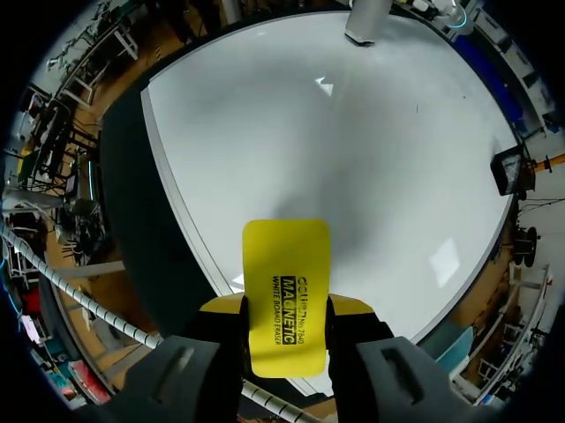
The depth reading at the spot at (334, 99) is 7.4 inches.
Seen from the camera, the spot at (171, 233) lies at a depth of 7.0 inches.
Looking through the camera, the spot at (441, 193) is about 7.0 inches away.
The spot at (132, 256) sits 6.9 inches from the camera.
